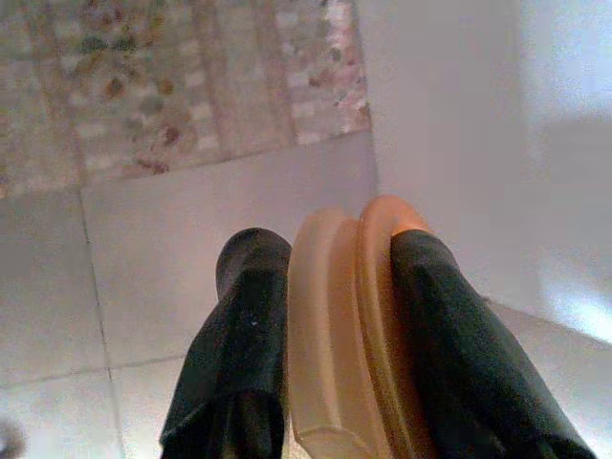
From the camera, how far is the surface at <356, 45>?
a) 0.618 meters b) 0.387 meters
a)
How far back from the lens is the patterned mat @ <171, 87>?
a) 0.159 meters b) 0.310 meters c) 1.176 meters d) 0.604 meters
d)
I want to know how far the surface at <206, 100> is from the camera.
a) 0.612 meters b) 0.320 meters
a)
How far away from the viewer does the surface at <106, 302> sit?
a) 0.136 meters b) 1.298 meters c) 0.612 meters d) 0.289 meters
c)
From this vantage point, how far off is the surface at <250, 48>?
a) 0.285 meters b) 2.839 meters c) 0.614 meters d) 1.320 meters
c)
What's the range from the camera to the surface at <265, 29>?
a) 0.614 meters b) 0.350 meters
a)
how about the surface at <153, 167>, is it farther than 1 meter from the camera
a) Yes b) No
b)
